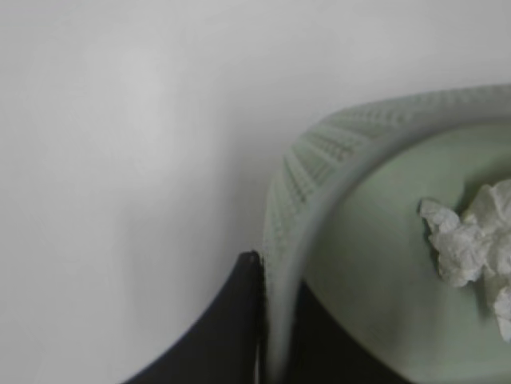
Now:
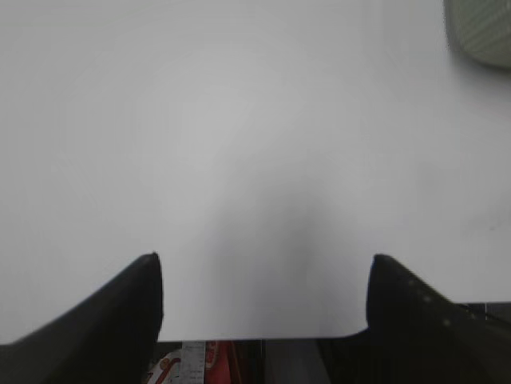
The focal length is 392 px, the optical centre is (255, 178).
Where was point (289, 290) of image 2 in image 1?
out of view
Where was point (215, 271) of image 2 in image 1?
out of view
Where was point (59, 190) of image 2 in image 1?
out of view
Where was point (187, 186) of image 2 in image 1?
out of view
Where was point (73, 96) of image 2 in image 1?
out of view
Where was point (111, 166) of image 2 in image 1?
out of view
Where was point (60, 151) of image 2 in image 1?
out of view
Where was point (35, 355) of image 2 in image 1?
on the gripper
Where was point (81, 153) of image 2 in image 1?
out of view
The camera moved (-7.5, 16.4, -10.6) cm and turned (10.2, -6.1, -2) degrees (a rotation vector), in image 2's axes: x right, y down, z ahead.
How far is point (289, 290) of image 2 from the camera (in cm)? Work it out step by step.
Match in image 1: out of view, so can't triangulate
Depth ≈ 29.9 cm
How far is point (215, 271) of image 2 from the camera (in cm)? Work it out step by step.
Match in image 1: out of view, so can't triangulate
Depth ≈ 29.9 cm
